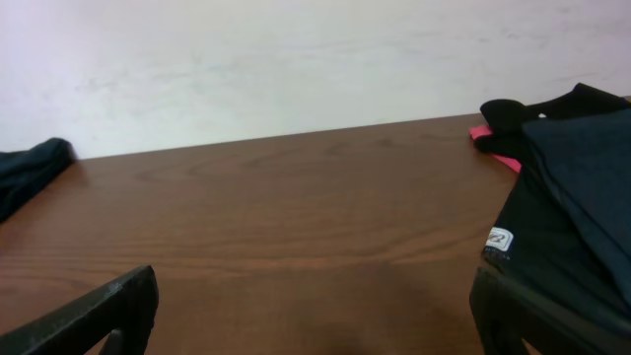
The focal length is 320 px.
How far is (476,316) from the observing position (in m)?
0.091

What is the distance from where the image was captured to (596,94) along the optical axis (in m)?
0.468

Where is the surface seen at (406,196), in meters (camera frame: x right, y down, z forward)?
(0.119, 0.026, 0.405)

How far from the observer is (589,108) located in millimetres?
461

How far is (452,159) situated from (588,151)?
15.3 cm

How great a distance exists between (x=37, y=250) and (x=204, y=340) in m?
0.301

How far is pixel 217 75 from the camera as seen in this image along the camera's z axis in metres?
0.568

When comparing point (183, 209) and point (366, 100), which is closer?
point (183, 209)

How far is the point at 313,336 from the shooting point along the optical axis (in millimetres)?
262

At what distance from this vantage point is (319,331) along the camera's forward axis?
26.4 centimetres

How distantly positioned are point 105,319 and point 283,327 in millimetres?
224

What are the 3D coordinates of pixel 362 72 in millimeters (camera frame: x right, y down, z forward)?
(87, -181, 559)

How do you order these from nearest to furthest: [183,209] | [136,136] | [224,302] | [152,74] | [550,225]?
[224,302] → [550,225] → [183,209] → [152,74] → [136,136]

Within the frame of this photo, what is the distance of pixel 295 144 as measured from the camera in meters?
0.580

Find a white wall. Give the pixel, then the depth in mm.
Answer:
(297, 59), 552 mm

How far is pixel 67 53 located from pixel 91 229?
1.106 feet

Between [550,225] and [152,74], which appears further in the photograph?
[152,74]

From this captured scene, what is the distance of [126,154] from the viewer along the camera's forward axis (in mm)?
651
